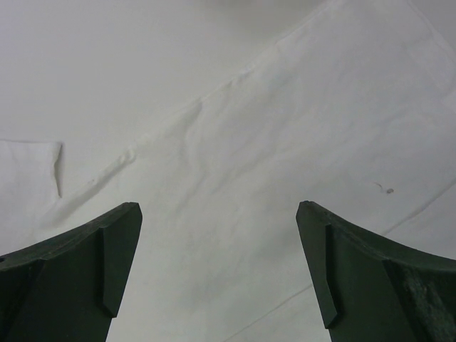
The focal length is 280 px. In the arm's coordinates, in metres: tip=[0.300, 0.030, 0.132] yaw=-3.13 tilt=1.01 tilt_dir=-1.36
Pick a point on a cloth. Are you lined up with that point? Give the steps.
Cloth: at (338, 120)
Spot straight below the gripper: (260, 207)
Offset right in the picture: about 0.071 m
Offset up in the picture: about 0.075 m
Picture right, in the arm's axes = (cos(yaw), sin(yaw)) = (cos(-3.13), sin(-3.13)) = (-1.000, -0.012)
Picture up, in the arm's axes = (-sin(yaw), cos(yaw)) = (0.012, -1.000)
Move = offset right * picture right + offset up * picture up = 0.071 * (-1.000, -0.012) + 0.075 * (0.012, -1.000) = (-0.070, -0.076) m
New position = tip + move = (0.300, 0.030) + (-0.070, -0.076) = (0.230, -0.046) m
Length of the move = sqrt((-0.070)^2 + (-0.076)^2) = 0.103 m
Lined up (within 0.02 m)? 0.103 >= 0.02, so no
